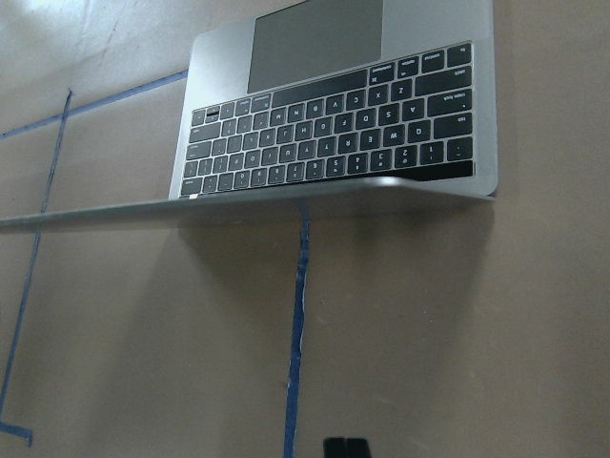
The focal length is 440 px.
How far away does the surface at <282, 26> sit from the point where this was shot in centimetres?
Roughly 42.6cm
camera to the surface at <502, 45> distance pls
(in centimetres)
Roughly 31.7cm
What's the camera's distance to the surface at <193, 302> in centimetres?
Roughly 40.5cm
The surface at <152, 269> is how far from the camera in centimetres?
Roughly 44.4cm
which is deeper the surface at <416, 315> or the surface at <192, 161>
The surface at <192, 161>
